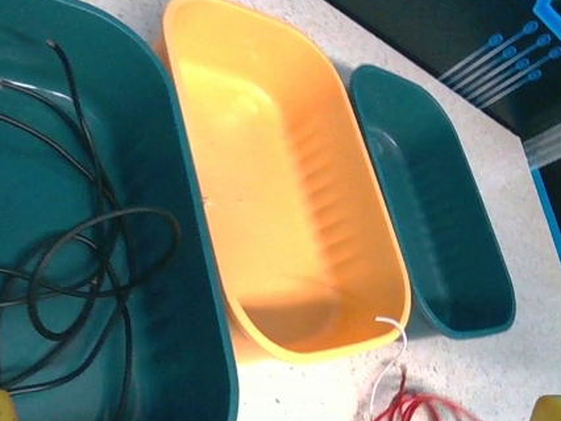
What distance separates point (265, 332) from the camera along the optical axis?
1.106ft

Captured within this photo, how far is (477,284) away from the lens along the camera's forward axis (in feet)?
1.594

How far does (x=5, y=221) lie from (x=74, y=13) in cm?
11.2

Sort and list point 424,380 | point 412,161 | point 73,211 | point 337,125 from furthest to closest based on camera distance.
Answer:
point 412,161, point 424,380, point 337,125, point 73,211

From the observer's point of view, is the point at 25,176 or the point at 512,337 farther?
the point at 512,337

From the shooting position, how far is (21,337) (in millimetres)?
237

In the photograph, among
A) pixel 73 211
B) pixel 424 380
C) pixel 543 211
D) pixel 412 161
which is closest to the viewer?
pixel 73 211

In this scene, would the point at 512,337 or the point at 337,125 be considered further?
the point at 512,337

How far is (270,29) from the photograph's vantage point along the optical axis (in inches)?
15.05

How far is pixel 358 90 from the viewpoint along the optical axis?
18.23 inches

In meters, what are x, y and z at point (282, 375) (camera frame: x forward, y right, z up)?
(0.336, 0.001, -0.110)

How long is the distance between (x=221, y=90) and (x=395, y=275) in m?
0.194

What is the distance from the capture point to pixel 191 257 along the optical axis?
0.255 meters

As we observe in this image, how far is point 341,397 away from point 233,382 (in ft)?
0.521

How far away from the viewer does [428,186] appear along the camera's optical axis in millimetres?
533

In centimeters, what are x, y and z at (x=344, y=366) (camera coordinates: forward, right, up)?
(37.9, 4.8, -11.6)

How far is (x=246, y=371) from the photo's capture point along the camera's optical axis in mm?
319

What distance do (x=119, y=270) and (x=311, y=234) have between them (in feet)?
0.550

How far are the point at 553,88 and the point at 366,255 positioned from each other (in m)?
0.577

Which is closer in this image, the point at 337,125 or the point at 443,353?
the point at 337,125

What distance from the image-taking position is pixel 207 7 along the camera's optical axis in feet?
1.116

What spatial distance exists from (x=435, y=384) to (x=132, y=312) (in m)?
0.291

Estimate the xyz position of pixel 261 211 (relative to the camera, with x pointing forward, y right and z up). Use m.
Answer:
(0.382, -0.014, -0.001)
